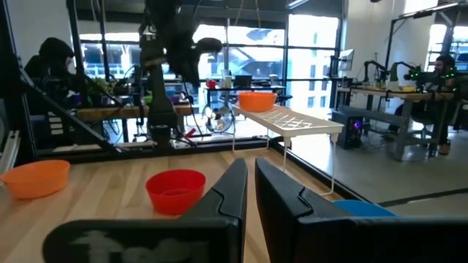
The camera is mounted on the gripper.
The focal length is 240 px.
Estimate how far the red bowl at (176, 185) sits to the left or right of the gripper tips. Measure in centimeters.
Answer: It comes to 13.3 centimeters left.
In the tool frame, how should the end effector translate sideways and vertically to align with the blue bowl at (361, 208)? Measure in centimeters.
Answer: It's 20.1 centimeters right and 20.2 centimeters down in the gripper's frame.
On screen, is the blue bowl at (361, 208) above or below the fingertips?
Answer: The blue bowl at (361, 208) appears below the fingertips in the camera image.
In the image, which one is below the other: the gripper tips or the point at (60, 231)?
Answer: In the image, the point at (60, 231) is below the gripper tips.
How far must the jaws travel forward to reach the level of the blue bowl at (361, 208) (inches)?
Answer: Looks like 8.8 inches.
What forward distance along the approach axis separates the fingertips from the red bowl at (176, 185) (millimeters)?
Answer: The red bowl at (176, 185) is 343 millimeters ahead.
